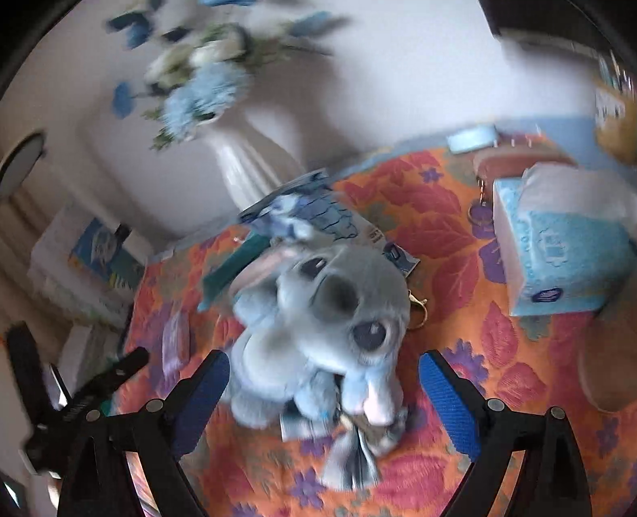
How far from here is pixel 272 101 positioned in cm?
32.0

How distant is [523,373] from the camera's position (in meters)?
0.10

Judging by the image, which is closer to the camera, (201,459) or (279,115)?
(201,459)

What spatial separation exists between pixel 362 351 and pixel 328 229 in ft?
0.32

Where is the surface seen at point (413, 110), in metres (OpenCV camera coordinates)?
(0.144, -0.234, 0.317)

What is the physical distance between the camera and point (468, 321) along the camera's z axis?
0.14 m

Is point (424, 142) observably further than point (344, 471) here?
Yes

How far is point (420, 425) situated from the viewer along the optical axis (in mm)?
114

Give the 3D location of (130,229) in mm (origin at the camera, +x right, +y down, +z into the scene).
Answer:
(-428, -78, 450)

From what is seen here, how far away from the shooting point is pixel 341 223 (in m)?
0.19

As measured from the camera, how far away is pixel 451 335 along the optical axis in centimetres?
14.1

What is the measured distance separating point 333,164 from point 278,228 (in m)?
0.23

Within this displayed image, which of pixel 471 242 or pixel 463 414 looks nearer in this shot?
pixel 463 414

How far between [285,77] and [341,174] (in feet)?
0.57

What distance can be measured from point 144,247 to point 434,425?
60.4cm

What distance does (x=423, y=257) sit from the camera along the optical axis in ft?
0.62

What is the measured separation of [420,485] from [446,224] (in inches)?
7.95

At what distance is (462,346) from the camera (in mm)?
133

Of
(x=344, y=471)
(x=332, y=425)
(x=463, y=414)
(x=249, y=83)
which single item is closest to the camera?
(x=463, y=414)

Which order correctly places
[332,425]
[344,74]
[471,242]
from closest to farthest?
[332,425]
[471,242]
[344,74]

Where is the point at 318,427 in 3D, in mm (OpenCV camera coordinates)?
(0, 106, 131)

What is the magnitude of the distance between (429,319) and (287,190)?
150 mm

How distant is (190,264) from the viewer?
1.252 feet
